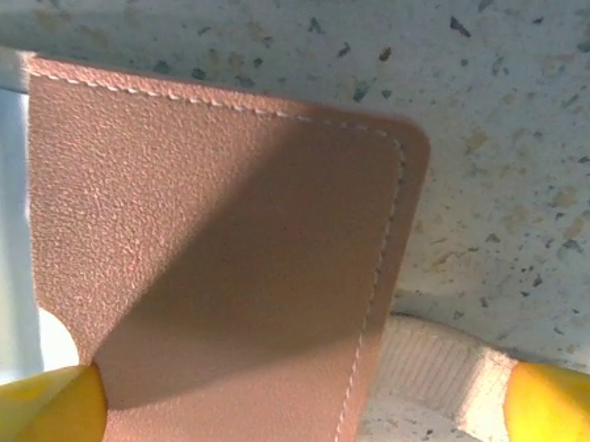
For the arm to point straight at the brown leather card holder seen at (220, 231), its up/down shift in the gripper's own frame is 3.1 cm up.
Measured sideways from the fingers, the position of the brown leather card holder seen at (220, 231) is 1.4 cm to the left.
